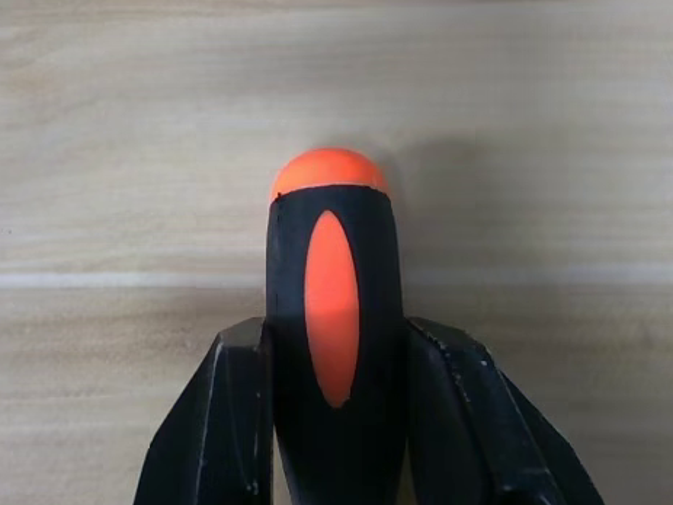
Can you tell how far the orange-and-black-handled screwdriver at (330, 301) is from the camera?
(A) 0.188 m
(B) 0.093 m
(B) 0.093 m
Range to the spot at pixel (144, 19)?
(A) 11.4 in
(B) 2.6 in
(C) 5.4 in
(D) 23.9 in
(C) 5.4 in
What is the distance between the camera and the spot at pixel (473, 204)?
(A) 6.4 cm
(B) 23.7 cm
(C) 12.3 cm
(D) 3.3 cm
(C) 12.3 cm
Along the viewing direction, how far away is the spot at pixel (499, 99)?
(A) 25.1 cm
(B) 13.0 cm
(B) 13.0 cm
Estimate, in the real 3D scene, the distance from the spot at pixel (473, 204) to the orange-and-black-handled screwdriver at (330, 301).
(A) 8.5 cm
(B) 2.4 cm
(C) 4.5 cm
(C) 4.5 cm
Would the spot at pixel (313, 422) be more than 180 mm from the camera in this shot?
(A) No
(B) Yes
(A) No
